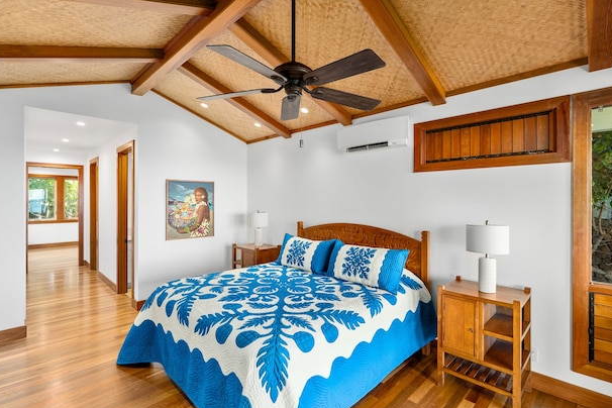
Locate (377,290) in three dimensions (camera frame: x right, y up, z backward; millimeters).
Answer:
(659, -798, -2758)

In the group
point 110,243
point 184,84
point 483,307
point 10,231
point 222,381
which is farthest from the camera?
point 110,243

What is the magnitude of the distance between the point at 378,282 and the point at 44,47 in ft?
12.0

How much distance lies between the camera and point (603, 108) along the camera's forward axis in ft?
7.49

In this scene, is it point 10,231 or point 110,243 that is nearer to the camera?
point 10,231

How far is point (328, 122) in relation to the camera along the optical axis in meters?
4.15

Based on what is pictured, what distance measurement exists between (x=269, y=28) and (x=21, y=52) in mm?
2131

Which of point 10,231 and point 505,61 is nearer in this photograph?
point 505,61

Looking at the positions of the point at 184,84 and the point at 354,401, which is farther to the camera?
the point at 184,84

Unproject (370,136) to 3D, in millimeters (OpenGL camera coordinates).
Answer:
(767, 801, -3576)

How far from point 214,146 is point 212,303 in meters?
3.29

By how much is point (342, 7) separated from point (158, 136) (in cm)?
328

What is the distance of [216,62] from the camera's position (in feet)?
10.9

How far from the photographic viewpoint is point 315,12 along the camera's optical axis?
2.37 meters

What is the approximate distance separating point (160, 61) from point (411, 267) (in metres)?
3.51

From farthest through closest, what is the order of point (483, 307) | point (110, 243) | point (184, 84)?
point (110, 243), point (184, 84), point (483, 307)

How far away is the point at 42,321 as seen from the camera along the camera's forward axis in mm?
3764

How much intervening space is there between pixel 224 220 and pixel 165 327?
286 centimetres

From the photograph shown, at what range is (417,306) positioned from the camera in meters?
2.86

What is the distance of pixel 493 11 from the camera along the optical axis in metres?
2.03

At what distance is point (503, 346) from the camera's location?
2.52 metres

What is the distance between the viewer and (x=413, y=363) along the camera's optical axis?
9.47 feet

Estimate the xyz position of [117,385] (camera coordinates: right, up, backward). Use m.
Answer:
(-1.55, -1.50, -2.49)
